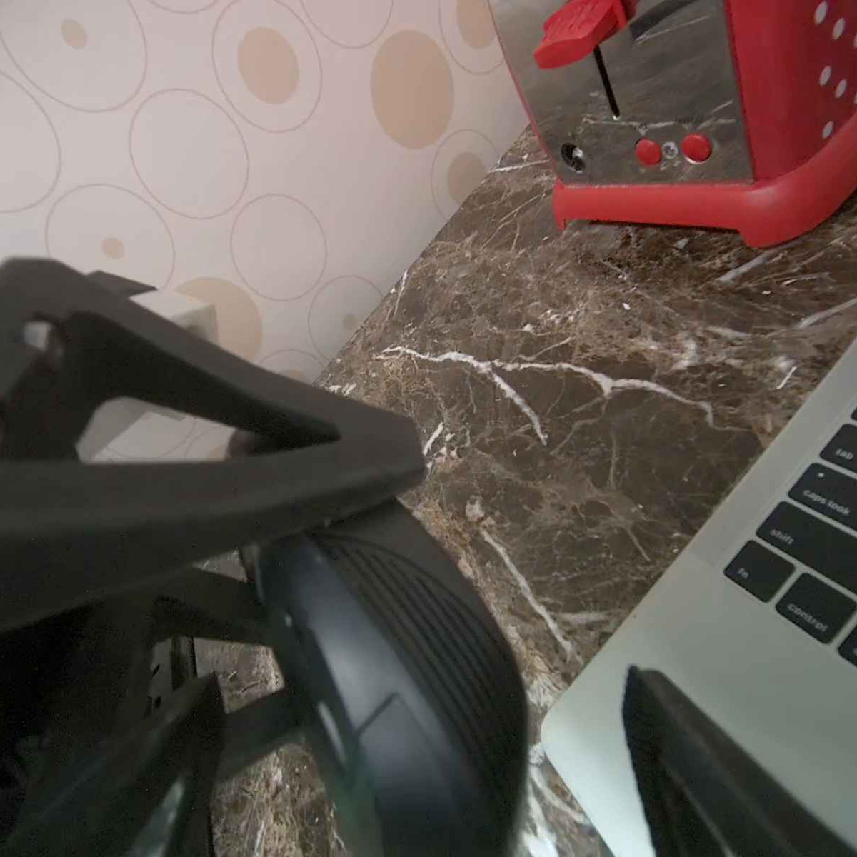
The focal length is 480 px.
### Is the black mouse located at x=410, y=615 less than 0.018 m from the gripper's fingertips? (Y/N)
N

